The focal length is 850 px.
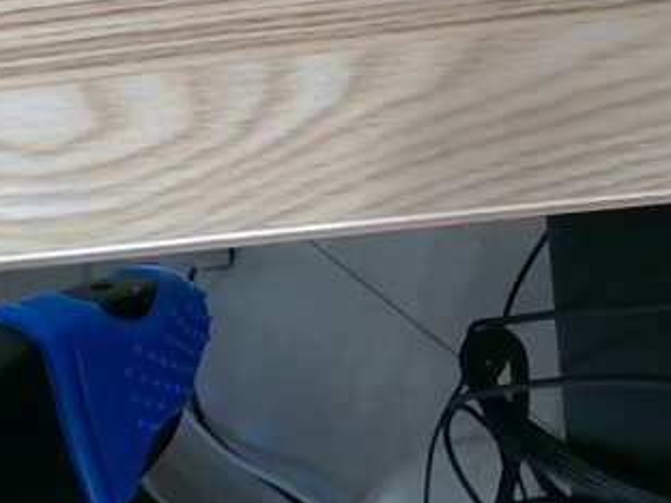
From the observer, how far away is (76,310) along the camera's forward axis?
9.4 cm

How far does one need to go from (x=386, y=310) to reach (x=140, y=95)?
0.77 meters

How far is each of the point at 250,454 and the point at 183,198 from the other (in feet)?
2.72

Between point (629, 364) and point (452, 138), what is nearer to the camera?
point (452, 138)

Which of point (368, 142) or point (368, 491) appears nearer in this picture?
point (368, 142)

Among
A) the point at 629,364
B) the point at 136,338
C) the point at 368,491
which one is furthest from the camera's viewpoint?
the point at 368,491

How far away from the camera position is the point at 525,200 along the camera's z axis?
6.21 inches

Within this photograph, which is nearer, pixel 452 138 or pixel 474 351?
pixel 452 138

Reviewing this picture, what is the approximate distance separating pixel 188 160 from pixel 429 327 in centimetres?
76.5

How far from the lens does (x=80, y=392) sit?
93 millimetres

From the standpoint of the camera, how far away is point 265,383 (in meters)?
0.96

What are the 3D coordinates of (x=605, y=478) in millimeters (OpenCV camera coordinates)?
(119, 101, 359)

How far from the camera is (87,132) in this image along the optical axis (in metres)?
0.18

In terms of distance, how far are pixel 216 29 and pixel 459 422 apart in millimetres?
772

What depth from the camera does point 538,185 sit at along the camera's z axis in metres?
0.16

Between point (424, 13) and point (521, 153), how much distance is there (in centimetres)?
3.3

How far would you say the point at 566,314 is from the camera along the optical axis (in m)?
0.38

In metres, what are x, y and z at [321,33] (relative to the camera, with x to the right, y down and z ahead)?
(-0.002, -0.043, 0.169)

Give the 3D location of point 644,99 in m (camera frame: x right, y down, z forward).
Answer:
(0.058, -0.029, 0.153)

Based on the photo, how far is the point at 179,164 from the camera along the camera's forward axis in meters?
0.17

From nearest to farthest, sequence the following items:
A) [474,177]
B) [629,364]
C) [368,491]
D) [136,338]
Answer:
[136,338], [474,177], [629,364], [368,491]

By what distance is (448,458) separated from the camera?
89.0cm

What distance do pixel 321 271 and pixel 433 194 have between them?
0.79 m
